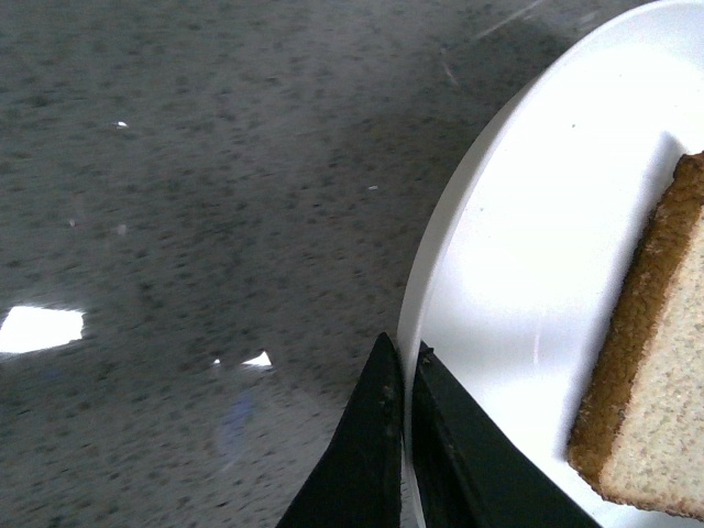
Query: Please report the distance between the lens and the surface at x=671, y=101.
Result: 13.8 cm
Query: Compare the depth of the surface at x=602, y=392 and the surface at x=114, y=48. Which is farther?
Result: the surface at x=602, y=392
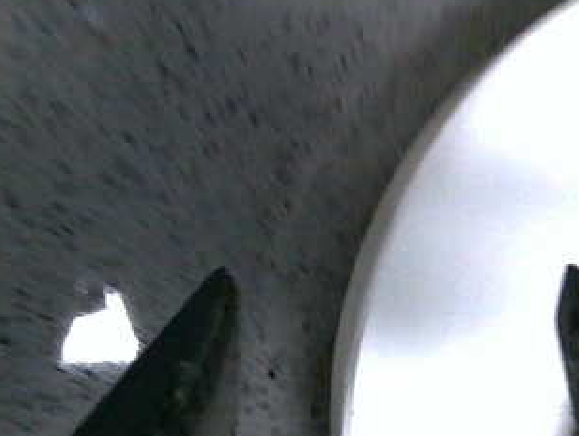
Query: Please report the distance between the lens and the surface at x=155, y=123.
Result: 13.4 cm
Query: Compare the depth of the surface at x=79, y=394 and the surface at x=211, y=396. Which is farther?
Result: the surface at x=79, y=394
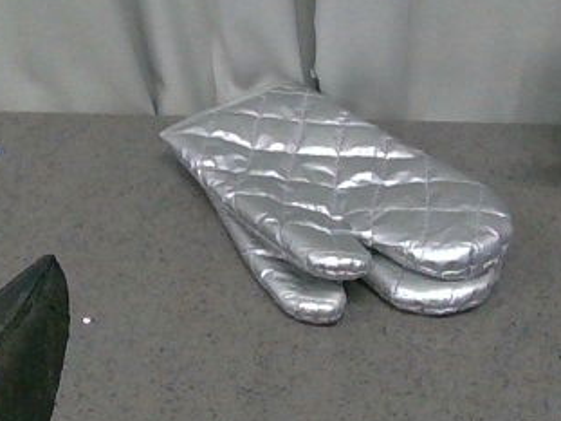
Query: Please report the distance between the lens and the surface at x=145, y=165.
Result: 62.5 cm
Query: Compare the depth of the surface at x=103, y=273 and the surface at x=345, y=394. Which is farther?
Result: the surface at x=103, y=273
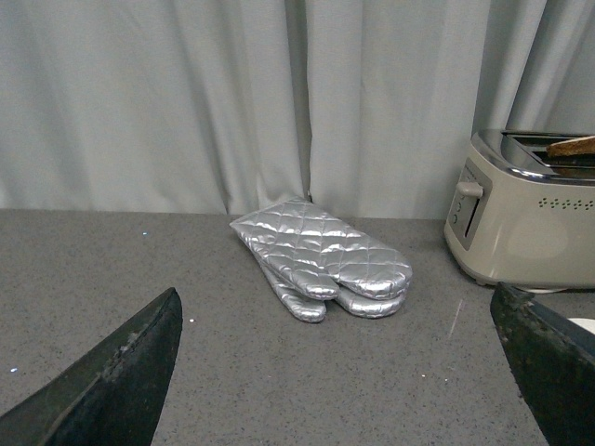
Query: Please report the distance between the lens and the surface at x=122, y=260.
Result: 56.5 cm
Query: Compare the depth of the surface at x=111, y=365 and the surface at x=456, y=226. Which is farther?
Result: the surface at x=456, y=226
